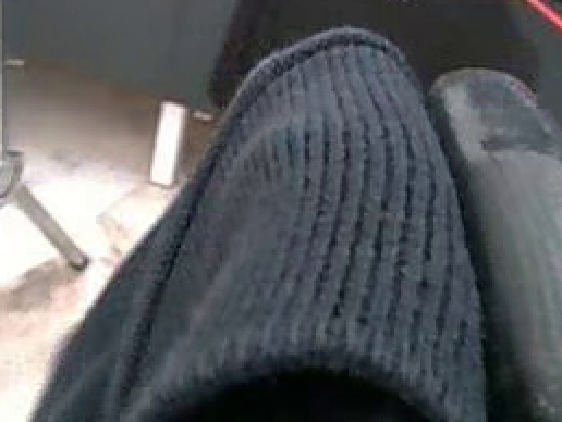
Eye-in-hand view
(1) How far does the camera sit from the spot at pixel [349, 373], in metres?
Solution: approx. 0.069m
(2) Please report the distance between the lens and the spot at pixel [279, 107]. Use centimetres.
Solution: approx. 8.3cm
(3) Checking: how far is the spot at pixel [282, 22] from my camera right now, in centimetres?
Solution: approx. 93.6cm
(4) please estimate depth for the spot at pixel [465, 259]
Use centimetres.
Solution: approx. 6.8cm
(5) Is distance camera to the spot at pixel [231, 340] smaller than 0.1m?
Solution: yes
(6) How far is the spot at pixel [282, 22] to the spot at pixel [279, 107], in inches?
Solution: approx. 34.4in
